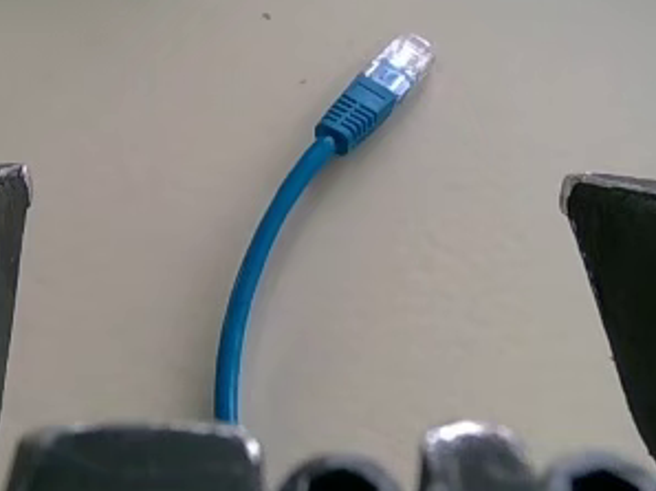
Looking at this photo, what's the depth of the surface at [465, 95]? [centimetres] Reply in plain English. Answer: Looking through the camera, the surface at [465, 95] is about 22.0cm away.
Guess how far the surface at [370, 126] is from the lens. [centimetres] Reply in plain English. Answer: In this image, the depth of the surface at [370, 126] is roughly 20.9cm.
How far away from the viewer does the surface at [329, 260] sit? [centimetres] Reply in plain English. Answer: The surface at [329, 260] sits 19.1cm from the camera.
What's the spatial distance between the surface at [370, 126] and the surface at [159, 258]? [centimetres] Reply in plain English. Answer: Measured point to point, the surface at [370, 126] and the surface at [159, 258] are 6.0cm apart.
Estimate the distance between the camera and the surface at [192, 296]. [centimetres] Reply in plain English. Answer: The surface at [192, 296] appears at a camera distance of 18.5cm.
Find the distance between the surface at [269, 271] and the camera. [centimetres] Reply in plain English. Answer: From the viewpoint of this photo, the surface at [269, 271] is 18.9cm away.
